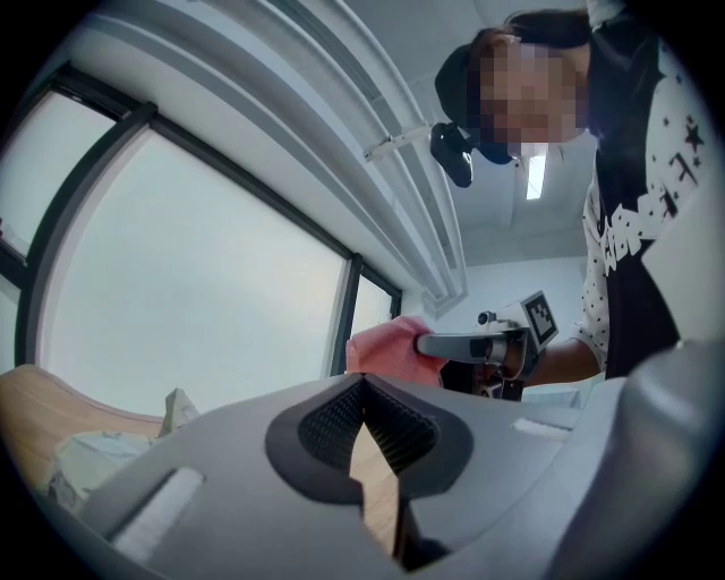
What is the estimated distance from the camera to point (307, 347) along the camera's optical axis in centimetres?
106.6

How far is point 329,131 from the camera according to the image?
27.24 inches

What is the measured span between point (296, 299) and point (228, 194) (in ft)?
2.34

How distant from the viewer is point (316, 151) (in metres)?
0.75

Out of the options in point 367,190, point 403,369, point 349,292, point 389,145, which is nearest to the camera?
point 403,369

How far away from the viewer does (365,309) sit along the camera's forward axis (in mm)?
1571

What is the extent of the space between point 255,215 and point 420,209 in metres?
1.05

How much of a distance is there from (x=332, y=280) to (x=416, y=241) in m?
0.84

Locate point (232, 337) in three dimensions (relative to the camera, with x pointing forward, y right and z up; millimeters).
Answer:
(709, -628, -230)

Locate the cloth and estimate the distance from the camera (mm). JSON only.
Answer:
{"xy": [385, 346], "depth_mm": 184}

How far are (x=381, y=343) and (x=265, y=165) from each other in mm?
966

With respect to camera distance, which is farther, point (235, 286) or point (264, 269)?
point (264, 269)

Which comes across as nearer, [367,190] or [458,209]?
[367,190]

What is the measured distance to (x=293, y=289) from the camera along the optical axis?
1.01m

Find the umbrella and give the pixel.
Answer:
(102, 453)

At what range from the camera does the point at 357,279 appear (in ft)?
4.59

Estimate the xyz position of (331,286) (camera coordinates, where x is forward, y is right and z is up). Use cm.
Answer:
(127.4, -22.6, 3.0)

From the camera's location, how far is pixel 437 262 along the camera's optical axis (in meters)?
1.75

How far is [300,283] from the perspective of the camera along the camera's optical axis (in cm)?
106.0
